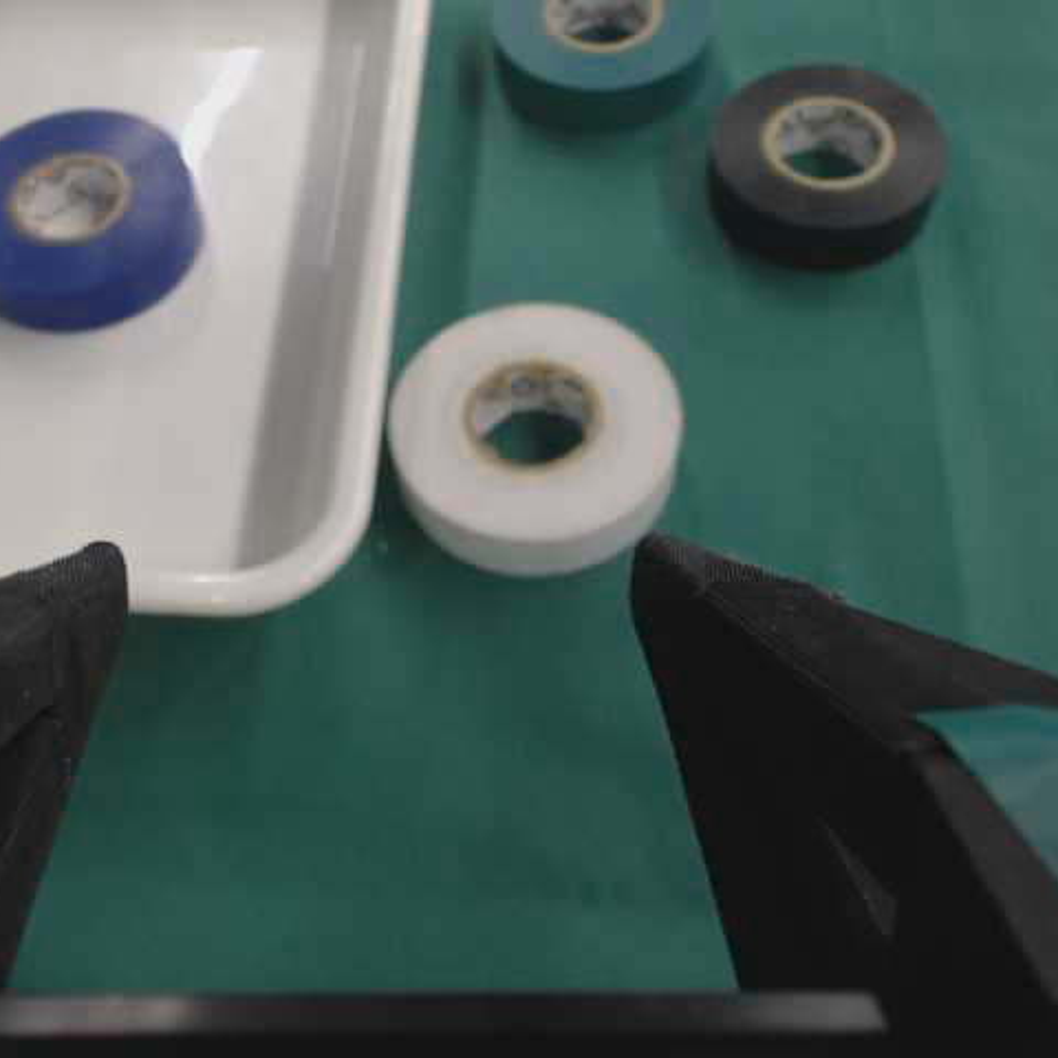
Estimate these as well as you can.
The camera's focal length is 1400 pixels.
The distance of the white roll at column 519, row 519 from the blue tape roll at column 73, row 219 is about 7.1 inches.
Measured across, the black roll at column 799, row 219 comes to 2.6 inches.
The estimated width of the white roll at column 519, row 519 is 2.9 inches.
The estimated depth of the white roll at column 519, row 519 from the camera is 13.8 inches.
